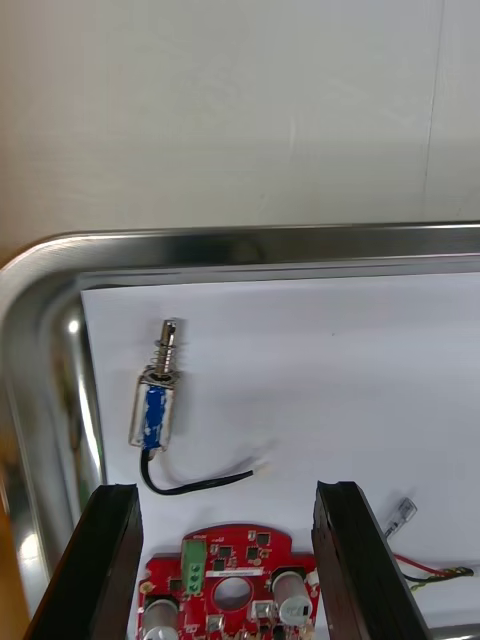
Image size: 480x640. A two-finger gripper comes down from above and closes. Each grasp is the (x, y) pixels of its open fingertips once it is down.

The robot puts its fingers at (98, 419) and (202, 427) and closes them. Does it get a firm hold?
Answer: Yes

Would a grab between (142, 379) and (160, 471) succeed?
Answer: No

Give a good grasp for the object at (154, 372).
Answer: [[104, 404], [198, 418]]

